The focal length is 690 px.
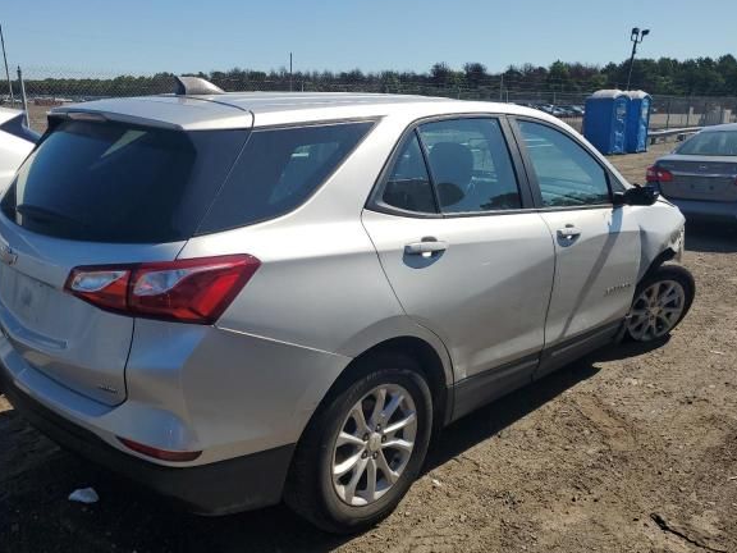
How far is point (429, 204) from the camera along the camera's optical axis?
308 cm

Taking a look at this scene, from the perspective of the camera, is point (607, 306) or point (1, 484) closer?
point (1, 484)

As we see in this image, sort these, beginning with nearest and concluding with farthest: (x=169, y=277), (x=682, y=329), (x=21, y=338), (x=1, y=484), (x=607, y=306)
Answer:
(x=169, y=277)
(x=21, y=338)
(x=1, y=484)
(x=607, y=306)
(x=682, y=329)

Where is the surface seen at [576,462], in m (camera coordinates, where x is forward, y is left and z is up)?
(3.62, -1.09, -0.97)

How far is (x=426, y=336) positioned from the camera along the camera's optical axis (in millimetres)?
2946

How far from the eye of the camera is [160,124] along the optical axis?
100 inches

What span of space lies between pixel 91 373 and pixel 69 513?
1026 millimetres

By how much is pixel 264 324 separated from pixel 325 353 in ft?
0.94

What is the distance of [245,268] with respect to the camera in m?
2.32

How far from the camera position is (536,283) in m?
3.56

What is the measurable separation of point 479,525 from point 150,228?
6.27 feet

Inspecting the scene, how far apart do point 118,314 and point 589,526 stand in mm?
2219

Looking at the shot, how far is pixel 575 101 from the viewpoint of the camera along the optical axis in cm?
2986

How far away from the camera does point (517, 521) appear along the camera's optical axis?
3101mm

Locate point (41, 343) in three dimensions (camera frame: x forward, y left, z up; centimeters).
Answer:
(255, 122, -25)

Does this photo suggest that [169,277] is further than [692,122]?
No

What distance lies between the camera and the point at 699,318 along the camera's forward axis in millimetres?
6060

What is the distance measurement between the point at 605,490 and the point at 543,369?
2.46 ft

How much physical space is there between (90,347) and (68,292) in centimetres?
21

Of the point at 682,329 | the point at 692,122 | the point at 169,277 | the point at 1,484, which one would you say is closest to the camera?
the point at 169,277

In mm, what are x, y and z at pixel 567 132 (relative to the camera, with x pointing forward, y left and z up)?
(4127, -1177, 852)

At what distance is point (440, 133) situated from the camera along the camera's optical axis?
3300mm

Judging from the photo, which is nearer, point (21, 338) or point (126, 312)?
point (126, 312)
